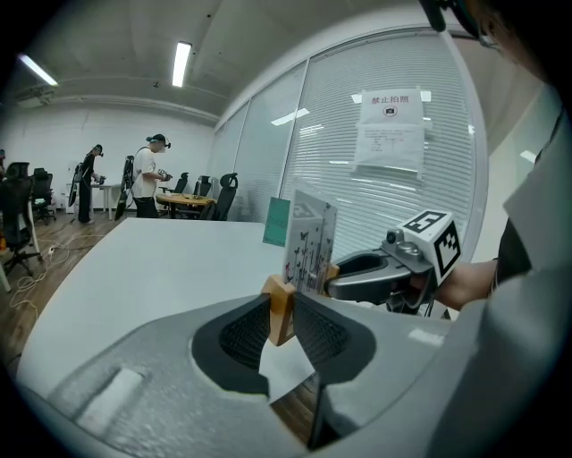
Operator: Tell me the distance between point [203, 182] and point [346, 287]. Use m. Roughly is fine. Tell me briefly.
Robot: Close to 3.7 m.
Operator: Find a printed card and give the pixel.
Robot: [307, 239]
